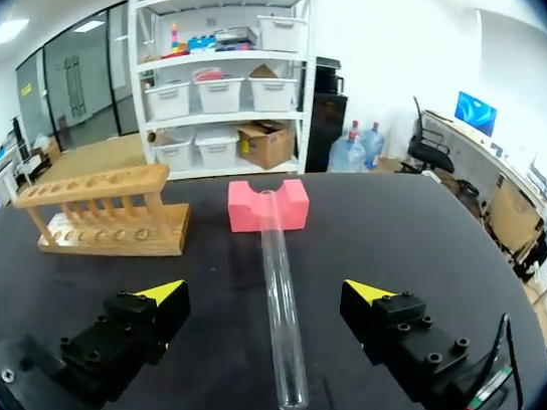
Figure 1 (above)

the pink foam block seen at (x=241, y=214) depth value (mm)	209
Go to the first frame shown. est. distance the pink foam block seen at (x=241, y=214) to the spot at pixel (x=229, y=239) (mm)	31
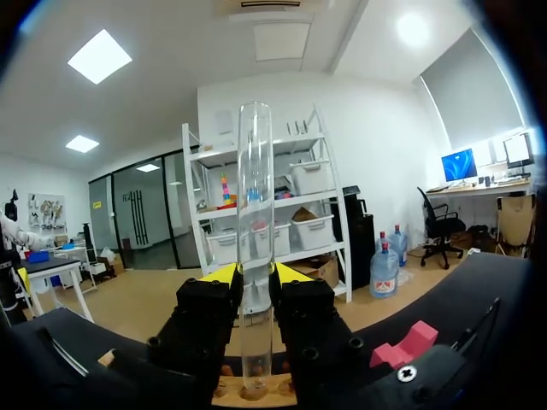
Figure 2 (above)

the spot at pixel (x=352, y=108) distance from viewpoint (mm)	1821
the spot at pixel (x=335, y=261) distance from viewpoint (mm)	1380
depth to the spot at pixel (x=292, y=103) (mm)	1831
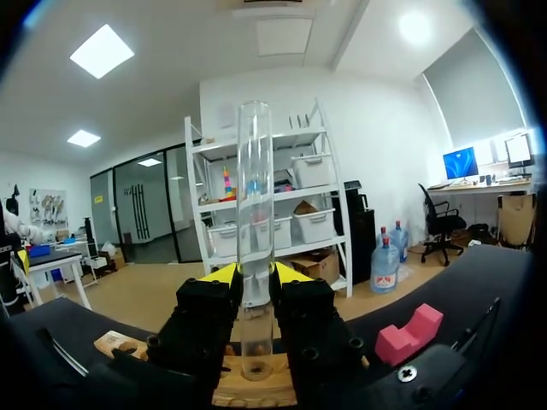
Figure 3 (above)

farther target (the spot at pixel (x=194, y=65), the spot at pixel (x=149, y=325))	spot at pixel (x=194, y=65)
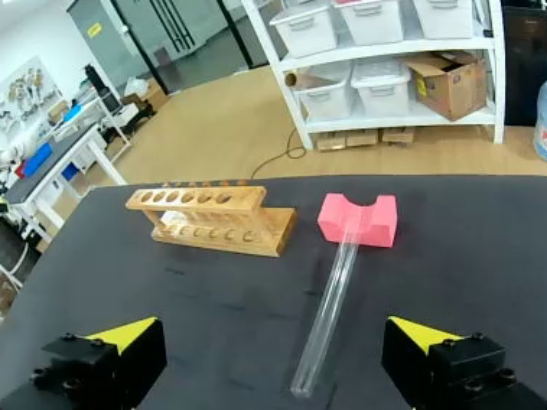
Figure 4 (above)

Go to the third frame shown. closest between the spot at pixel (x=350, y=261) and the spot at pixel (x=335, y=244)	spot at pixel (x=350, y=261)
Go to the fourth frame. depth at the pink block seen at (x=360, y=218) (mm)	330
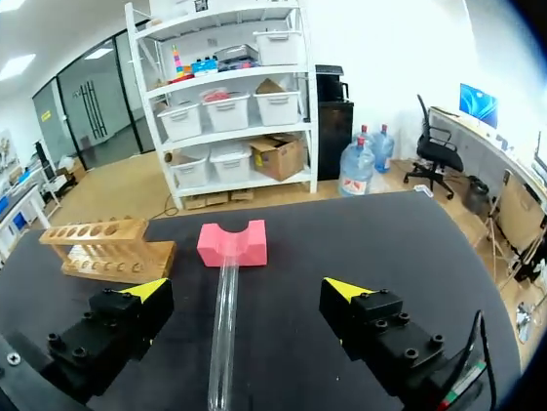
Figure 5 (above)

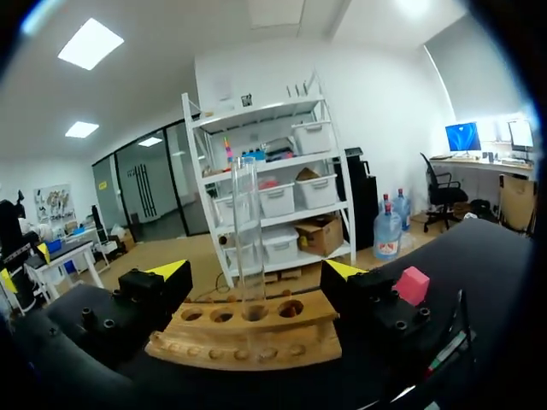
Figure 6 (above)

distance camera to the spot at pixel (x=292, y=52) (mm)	1556
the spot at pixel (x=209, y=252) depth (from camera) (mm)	2399
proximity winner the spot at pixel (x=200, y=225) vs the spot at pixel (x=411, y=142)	spot at pixel (x=411, y=142)
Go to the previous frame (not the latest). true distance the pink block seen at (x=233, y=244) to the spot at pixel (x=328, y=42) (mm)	1958
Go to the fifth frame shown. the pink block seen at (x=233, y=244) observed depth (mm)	246
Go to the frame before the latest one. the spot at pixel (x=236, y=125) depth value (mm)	1296
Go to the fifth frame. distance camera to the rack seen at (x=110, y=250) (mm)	244
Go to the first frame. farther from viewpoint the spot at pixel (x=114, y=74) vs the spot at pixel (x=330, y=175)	spot at pixel (x=114, y=74)
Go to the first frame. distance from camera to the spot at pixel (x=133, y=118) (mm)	2593
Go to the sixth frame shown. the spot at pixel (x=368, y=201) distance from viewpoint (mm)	1480
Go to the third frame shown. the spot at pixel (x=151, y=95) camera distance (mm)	1829
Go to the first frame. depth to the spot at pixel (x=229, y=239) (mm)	216
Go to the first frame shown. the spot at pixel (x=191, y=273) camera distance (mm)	178
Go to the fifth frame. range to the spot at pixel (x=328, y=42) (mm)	1369
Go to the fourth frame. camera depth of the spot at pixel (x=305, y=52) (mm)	1385
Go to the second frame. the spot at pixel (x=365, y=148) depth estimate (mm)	1815
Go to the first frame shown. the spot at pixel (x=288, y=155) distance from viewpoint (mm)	1626
